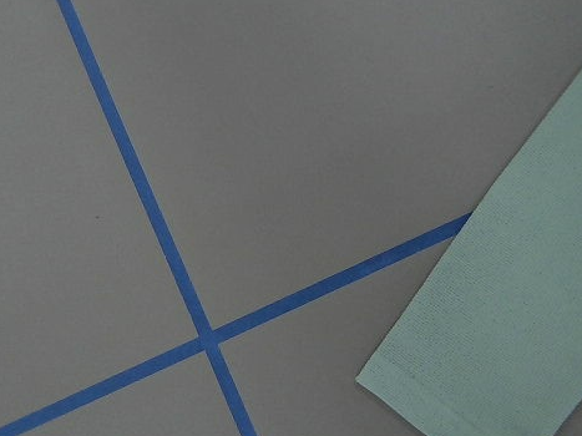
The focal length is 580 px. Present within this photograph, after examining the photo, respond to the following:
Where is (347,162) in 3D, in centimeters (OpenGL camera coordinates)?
(4.0, 4.0, -41.7)

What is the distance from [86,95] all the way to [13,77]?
60mm

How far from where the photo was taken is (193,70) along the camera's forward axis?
42.5 cm

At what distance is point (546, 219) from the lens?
412mm

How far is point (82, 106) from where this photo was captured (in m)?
0.423

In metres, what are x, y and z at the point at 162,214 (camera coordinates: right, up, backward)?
(-0.093, 0.002, -0.414)

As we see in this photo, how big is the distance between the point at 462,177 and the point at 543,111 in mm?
75

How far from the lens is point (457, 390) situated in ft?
1.311

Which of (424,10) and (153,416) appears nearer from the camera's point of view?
(153,416)

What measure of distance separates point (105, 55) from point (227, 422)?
0.923 feet

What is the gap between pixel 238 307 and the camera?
40.7cm

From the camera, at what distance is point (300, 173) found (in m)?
0.416

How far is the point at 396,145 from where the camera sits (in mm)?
418

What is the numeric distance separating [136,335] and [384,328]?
172 millimetres

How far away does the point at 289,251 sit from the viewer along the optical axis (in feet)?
1.347

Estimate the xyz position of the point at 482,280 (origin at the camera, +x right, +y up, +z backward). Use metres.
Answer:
(0.131, -0.043, -0.407)

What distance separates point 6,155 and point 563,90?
0.408m

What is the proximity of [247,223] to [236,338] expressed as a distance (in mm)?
80

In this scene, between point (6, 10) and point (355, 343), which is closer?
point (355, 343)

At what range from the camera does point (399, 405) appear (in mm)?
399
